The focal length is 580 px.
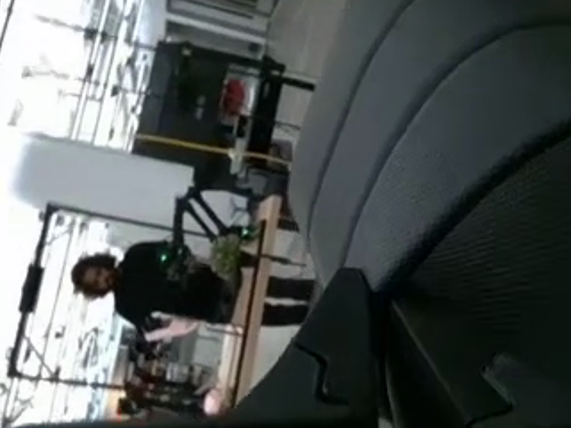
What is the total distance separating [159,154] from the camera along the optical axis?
9.725ft

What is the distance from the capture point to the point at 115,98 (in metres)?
3.829

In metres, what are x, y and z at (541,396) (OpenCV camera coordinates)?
(0.027, 0.019, 0.060)

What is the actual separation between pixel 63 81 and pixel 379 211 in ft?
13.074

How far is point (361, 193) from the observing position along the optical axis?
4.35 inches

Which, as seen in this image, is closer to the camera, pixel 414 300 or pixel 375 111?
pixel 414 300

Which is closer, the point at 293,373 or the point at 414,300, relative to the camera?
the point at 293,373

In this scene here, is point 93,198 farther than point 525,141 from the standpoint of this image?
Yes

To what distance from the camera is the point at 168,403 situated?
10.562ft

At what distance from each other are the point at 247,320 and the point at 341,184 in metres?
2.659

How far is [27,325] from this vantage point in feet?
11.035

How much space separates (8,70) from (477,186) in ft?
13.051

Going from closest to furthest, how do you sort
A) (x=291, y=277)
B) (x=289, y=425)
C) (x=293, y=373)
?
(x=289, y=425) < (x=293, y=373) < (x=291, y=277)

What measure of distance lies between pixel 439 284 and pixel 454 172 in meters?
0.018

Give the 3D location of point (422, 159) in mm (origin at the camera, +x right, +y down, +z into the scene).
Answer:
(23, -9, 96)

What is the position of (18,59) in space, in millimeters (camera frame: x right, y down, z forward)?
(-1624, -947, 3607)

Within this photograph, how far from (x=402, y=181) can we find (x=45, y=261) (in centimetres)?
361.5

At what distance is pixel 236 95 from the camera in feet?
9.456

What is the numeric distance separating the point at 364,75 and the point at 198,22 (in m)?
4.805

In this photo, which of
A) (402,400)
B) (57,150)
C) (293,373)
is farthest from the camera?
(57,150)

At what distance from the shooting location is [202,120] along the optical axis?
9.499ft

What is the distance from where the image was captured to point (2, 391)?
3.535 m

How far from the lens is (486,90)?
9.1 cm
